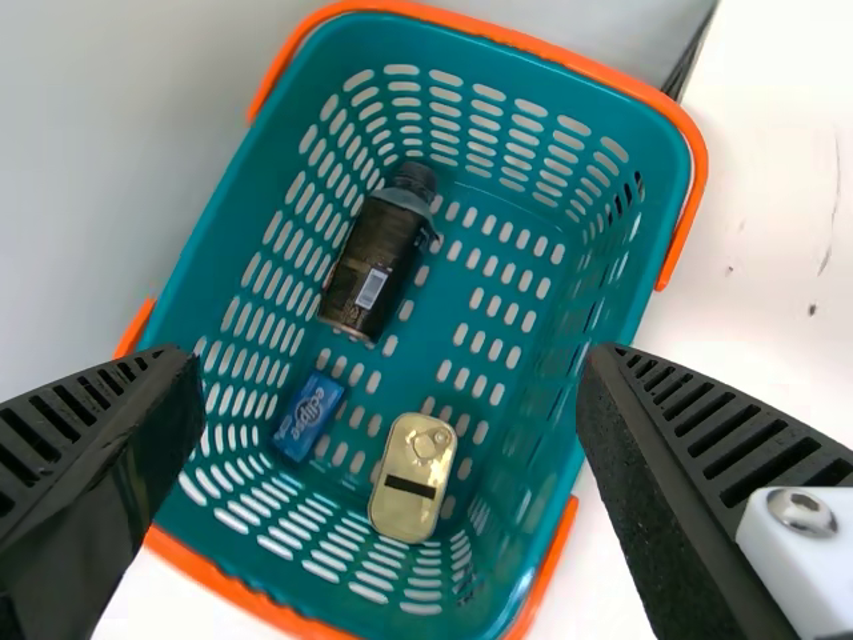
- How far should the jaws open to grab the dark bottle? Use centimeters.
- Somewhere near 6.0 cm.
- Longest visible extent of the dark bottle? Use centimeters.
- That's around 16.4 cm.
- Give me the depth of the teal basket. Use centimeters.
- Approximately 33.8 cm.
